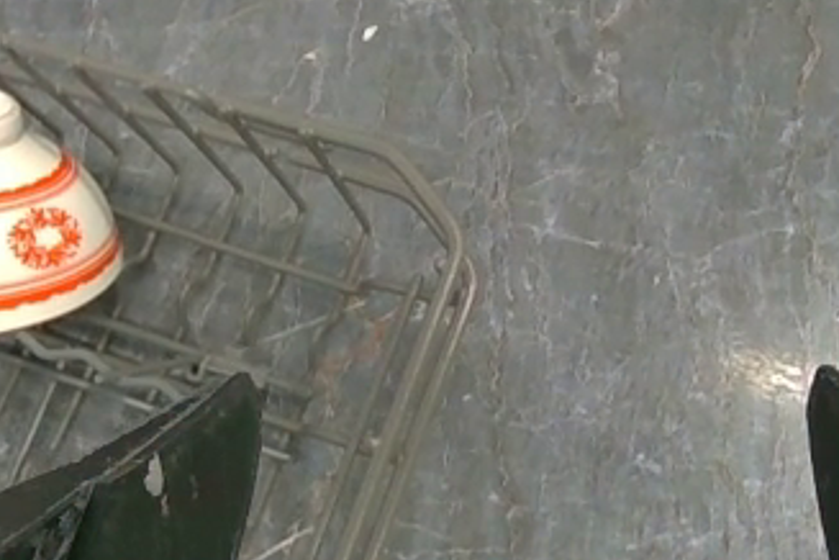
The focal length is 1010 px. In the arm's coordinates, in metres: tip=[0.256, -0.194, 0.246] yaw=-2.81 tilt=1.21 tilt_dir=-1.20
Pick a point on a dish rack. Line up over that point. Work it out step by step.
Dish rack: at (291, 250)
Going straight down, the gripper lands at: (609, 525)
Gap right in the image ≈ -0.126 m
Gap up in the image ≈ 0.109 m
Image right, in the arm's axes = (cos(yaw), sin(yaw)) = (cos(-2.81), sin(-2.81)) = (-0.946, -0.326)
Image up, in the arm's axes = (-sin(yaw), cos(yaw)) = (0.326, -0.946)
Move = gap right * image right + gap up * image up = -0.126 * (-0.946, -0.326) + 0.109 * (0.326, -0.946) = (0.155, -0.062) m
Target = tip + move = (0.256, -0.194) + (0.155, -0.062) = (0.411, -0.256) m
Distance to move = sqrt(0.155^2 + (-0.062)^2) = 0.167 m
Lined up to begin with (within 0.02 m)? 0.167 >= 0.02, so no
